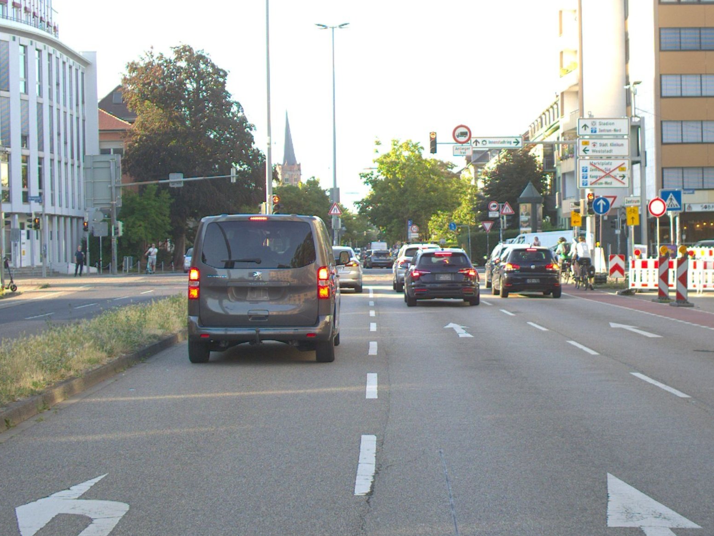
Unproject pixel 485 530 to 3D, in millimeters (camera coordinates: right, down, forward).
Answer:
(698, 1416, 8585)

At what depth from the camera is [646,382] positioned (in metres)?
17.6

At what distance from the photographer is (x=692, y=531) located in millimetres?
8535

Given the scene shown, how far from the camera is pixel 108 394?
640 inches

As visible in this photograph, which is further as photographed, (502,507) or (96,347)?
(96,347)

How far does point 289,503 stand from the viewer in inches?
372

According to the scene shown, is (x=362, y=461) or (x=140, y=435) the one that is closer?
(x=362, y=461)

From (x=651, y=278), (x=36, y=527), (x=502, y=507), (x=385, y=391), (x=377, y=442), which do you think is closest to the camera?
(x=36, y=527)

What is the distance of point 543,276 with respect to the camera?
4453 cm

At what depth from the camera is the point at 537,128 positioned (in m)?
58.7

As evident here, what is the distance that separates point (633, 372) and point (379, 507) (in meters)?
10.2

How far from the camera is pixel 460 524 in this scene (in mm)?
8854

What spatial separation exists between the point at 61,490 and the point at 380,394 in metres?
6.69

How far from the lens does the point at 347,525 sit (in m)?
8.83

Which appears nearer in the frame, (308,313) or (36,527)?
(36,527)

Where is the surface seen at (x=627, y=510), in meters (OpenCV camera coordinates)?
(1.59, 1.41, 9.25)

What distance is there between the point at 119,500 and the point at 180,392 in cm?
686

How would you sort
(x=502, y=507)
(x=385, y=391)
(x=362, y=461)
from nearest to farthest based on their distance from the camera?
(x=502, y=507)
(x=362, y=461)
(x=385, y=391)

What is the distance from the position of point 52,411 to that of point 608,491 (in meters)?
6.08

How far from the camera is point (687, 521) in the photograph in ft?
29.0

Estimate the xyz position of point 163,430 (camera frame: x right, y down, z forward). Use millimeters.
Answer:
(-1610, 1338, 13175)

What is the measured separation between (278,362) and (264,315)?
1480 mm

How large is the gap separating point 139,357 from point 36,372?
414cm
